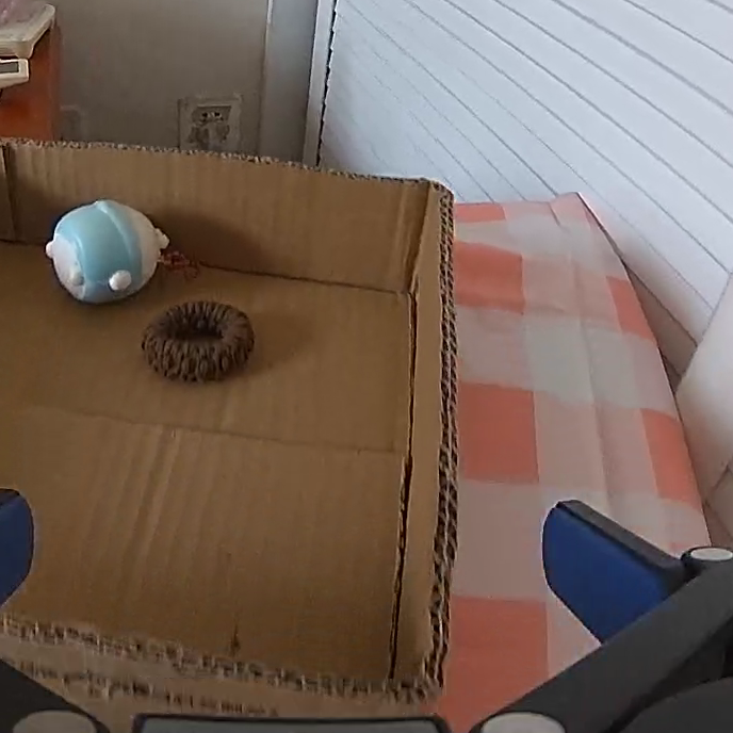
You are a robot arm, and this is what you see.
Could you tell me the width of the brown scrunchie in cm? Just the number. 4.6
Give me the depth of the brown scrunchie. Use cm. Just the number. 34.0
